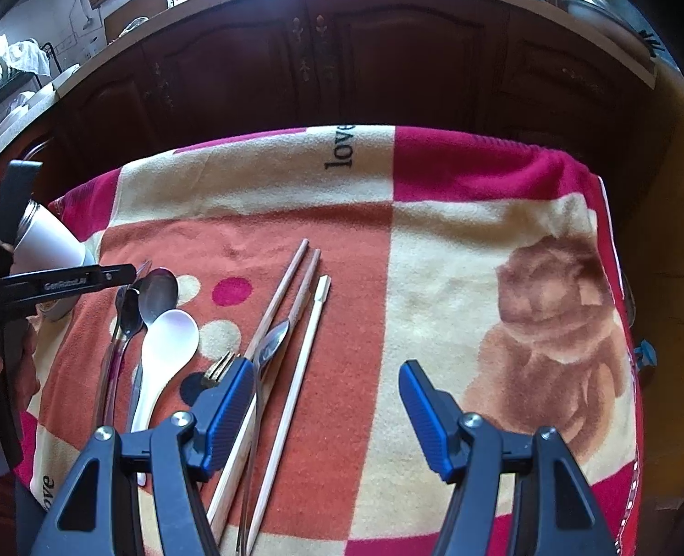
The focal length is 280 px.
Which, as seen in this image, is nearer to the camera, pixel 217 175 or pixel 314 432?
pixel 314 432

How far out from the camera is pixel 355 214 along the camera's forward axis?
242 millimetres

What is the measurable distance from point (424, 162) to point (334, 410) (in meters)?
0.219

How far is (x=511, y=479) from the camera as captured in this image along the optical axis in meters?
0.118

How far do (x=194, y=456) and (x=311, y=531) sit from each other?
11.2 cm

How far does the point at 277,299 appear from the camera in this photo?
20.3 cm

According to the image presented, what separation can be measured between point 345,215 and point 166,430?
8.39 inches

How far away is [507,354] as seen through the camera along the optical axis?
167 mm

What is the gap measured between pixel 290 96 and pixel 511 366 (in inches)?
25.34

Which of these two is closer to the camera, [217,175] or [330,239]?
[330,239]

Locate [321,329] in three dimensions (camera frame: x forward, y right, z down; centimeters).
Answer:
(19.1, -1.4, 3.6)

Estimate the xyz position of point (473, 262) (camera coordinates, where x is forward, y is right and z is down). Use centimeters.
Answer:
(21.3, 10.8, -1.4)

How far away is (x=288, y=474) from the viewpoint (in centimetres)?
13.6

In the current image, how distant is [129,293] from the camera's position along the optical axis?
20.3 centimetres

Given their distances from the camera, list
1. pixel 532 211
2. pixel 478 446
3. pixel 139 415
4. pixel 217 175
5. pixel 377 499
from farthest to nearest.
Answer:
pixel 217 175 > pixel 532 211 > pixel 139 415 > pixel 377 499 > pixel 478 446

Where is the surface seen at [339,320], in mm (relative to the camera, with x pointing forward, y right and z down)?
(194, -2, 29)

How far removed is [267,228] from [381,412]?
18.3cm

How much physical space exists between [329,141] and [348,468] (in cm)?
26.3

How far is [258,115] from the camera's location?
572 millimetres

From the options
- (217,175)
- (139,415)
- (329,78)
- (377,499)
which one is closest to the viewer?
(377,499)

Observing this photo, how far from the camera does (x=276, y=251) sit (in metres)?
0.233

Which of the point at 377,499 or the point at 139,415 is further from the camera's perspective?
the point at 139,415

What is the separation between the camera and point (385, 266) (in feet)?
0.713
